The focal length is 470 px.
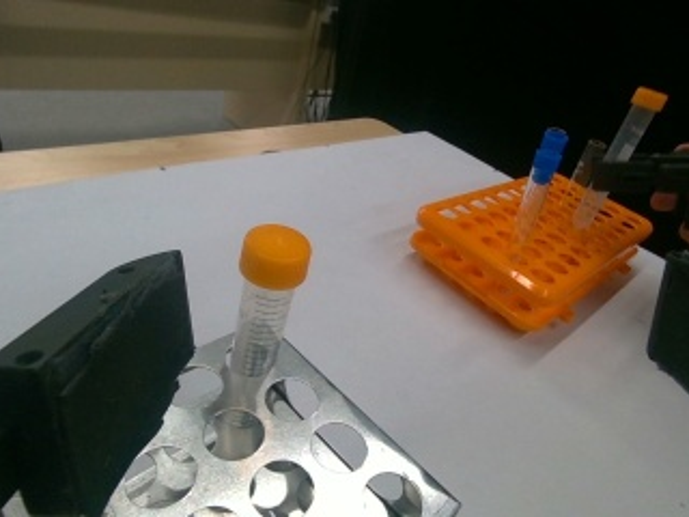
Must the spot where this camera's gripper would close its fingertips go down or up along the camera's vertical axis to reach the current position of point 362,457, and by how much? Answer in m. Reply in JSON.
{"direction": "down", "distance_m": 0.062}

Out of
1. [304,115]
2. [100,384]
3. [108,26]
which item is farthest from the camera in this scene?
[304,115]

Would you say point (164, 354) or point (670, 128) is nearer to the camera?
point (164, 354)

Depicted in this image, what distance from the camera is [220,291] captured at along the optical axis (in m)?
0.31

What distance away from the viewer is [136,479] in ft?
0.43

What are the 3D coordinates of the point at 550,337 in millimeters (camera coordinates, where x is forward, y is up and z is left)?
(346, -60, -156)

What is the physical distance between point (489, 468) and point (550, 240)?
199 millimetres

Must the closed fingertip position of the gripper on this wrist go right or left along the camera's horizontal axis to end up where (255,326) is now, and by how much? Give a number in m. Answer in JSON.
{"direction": "left", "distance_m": 0.045}

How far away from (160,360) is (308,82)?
1920 mm

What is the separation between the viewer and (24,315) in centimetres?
26.3

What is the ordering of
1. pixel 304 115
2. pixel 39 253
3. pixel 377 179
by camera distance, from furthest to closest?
pixel 304 115 → pixel 377 179 → pixel 39 253

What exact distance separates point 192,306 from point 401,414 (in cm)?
14.3

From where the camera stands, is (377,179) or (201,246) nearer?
(201,246)

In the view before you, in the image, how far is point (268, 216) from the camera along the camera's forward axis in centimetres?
39.9

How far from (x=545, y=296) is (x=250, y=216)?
0.24m

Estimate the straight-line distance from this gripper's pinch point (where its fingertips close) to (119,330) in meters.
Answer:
0.06

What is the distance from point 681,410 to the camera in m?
0.31

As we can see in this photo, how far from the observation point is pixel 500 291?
13.45 inches

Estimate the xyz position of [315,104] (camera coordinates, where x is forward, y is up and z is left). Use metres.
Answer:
(1.897, 0.622, 0.115)

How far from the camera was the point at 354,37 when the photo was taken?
1.42 m

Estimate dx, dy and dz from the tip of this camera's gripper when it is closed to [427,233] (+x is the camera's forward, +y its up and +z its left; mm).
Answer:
(269, 22, -52)

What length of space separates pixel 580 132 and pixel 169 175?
3.223ft

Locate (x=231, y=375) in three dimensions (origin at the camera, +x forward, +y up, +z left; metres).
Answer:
(0.166, -0.041, 0.039)

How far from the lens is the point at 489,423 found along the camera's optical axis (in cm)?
26.9

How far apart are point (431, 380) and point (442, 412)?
23 millimetres

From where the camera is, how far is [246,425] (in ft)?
0.50
